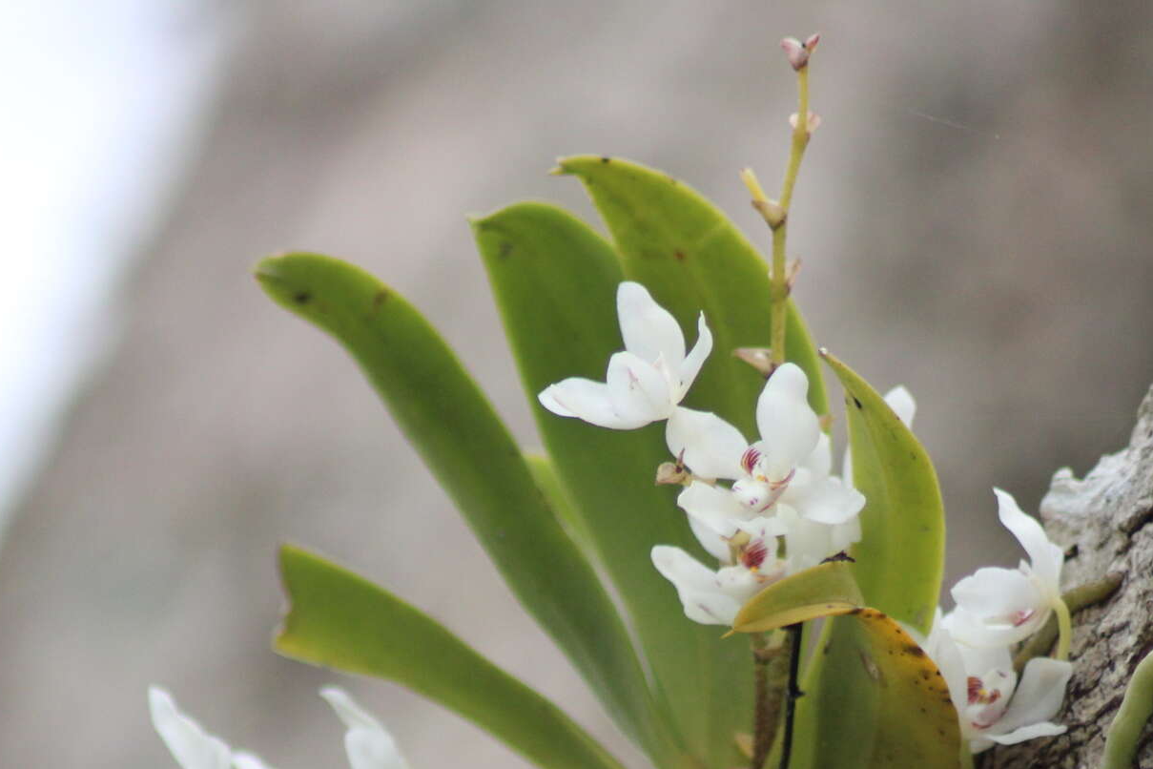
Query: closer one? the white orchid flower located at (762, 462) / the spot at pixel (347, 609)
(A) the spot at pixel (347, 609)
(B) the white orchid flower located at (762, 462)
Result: (B)
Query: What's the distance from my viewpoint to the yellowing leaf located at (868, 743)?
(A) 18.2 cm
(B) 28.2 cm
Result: (A)
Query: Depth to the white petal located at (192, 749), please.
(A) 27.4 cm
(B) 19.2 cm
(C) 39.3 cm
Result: (B)
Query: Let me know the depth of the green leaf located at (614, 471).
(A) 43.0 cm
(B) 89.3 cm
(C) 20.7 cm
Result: (C)
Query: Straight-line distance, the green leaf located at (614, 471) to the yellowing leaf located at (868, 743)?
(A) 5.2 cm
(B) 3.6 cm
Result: (A)
